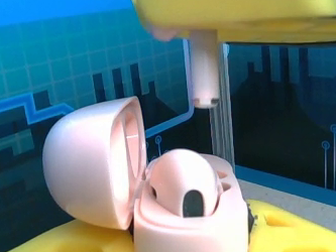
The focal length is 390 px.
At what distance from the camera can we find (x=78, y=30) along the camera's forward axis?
65.9 cm

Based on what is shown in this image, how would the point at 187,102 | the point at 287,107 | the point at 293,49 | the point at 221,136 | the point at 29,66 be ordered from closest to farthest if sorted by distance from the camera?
the point at 29,66, the point at 293,49, the point at 287,107, the point at 187,102, the point at 221,136

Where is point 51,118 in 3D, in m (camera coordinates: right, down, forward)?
(-0.189, -0.014, 0.652)

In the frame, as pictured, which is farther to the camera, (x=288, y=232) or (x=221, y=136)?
(x=221, y=136)

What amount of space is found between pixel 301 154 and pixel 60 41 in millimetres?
543

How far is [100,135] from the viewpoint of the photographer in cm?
6.8

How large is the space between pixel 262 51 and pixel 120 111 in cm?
79.2

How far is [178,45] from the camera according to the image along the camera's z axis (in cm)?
83.3

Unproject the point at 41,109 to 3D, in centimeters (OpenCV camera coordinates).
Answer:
(-20.1, -2.8, 63.9)

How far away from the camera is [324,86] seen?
2.471ft

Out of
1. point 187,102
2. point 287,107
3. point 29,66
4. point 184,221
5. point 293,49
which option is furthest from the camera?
point 187,102

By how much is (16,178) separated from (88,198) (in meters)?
0.61

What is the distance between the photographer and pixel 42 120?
0.64 m

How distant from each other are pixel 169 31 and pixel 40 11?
58.6 cm

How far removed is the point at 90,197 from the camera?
0.221ft

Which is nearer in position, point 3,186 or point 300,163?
point 3,186

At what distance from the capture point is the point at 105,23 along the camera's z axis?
696 mm

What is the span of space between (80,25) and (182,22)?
2.049 ft

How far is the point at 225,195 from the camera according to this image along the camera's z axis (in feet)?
0.23

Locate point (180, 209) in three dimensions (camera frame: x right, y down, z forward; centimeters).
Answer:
(0.2, 1.3, 6.3)

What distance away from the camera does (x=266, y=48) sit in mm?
816

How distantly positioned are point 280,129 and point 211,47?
0.81 meters

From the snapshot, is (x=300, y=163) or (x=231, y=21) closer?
(x=231, y=21)
